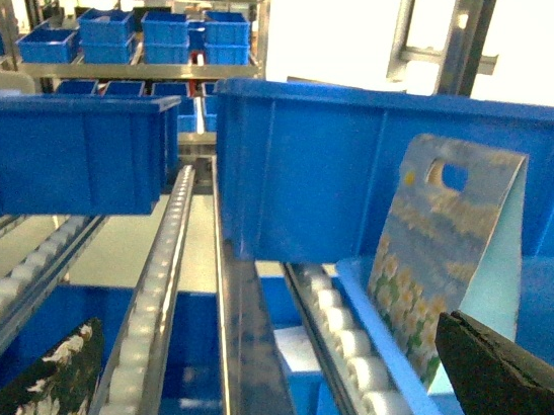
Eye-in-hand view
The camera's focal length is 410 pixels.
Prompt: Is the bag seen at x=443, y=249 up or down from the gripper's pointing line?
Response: down

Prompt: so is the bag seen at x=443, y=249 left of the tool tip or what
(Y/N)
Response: N

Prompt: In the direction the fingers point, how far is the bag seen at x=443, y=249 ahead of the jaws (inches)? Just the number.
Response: 6.0

